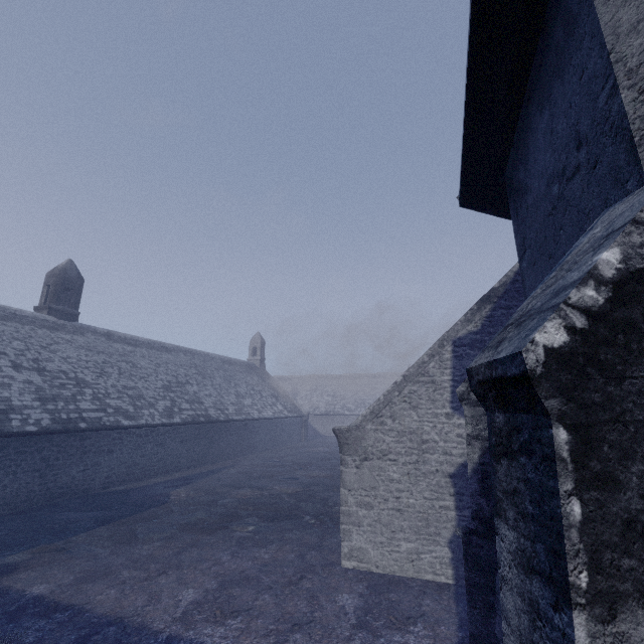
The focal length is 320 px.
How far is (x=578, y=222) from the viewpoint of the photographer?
2721 mm

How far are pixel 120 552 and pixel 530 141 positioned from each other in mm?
12519

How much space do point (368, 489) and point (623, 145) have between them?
8.24 m

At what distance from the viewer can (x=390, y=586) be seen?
715cm

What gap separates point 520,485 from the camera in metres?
1.52

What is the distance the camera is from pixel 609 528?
1.21m

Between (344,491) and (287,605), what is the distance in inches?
104

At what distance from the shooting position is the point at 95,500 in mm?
13562

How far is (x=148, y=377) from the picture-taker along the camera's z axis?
21578 millimetres

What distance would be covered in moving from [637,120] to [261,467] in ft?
74.6

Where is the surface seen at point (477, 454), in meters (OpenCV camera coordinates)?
(2.12, 1.80, 4.38)

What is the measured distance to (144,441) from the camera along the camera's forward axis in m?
17.5

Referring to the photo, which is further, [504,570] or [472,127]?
[472,127]

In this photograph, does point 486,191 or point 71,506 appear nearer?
point 486,191

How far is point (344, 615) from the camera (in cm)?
614

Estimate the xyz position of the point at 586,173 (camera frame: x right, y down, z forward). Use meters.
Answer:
(2.06, -1.16, 2.51)

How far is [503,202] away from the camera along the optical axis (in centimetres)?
557

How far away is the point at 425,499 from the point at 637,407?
7699 mm

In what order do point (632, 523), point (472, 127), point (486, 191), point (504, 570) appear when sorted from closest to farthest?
point (632, 523) < point (504, 570) < point (472, 127) < point (486, 191)

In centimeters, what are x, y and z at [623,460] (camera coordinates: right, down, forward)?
(118, 54, 126)

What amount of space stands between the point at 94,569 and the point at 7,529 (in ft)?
17.1

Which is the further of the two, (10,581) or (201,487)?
(201,487)

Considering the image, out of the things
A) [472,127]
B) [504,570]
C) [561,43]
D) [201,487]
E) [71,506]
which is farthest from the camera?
[201,487]
